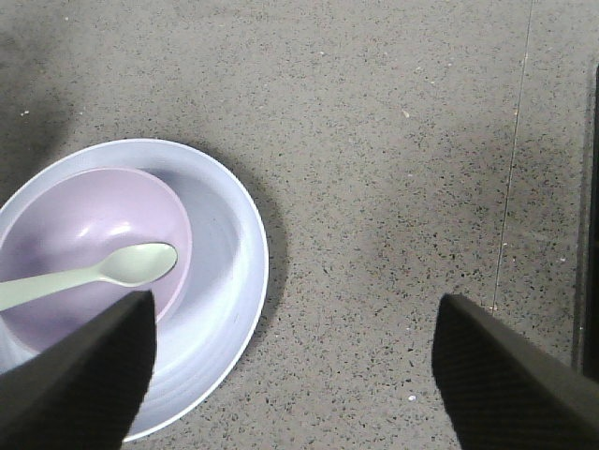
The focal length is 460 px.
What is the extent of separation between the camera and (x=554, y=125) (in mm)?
391

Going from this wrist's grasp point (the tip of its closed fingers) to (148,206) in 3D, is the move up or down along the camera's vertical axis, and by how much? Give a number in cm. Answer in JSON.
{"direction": "up", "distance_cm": 3.0}

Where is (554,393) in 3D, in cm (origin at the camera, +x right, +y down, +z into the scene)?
(4.1, 3.0, 7.6)

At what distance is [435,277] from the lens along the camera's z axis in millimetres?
341

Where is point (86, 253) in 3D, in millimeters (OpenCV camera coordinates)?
(-164, 36, 362)

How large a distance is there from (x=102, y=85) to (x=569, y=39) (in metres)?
0.436

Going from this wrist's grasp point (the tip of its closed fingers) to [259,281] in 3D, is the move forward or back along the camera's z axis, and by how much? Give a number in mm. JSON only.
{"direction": "forward", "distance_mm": 206}

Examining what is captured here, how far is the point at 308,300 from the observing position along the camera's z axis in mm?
341

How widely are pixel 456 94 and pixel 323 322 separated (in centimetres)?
23.1

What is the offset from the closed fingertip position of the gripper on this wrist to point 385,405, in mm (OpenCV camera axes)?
(55, 100, 187)

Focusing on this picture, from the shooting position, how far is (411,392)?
1.015ft

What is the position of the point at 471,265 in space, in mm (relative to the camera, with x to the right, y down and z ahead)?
(125, 43, 344)

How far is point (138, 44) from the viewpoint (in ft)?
1.548

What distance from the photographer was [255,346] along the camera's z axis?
33.0 centimetres

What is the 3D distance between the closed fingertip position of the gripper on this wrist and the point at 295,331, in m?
0.220

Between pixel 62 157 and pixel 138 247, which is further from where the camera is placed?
pixel 62 157

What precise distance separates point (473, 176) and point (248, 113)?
0.199m

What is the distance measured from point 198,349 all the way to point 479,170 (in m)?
0.255

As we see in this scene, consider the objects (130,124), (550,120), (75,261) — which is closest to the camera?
(75,261)

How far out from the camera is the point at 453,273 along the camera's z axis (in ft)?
1.122

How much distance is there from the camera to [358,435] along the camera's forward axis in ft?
0.986

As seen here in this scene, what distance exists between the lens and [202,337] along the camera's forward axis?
12.95 inches

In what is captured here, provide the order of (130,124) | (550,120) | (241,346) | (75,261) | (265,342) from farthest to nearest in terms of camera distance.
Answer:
(130,124) > (550,120) > (75,261) > (265,342) > (241,346)

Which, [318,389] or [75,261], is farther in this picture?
[75,261]

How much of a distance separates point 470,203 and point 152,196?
0.789 feet

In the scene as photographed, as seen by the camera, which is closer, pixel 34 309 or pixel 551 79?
pixel 34 309

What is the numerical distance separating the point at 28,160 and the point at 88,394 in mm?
399
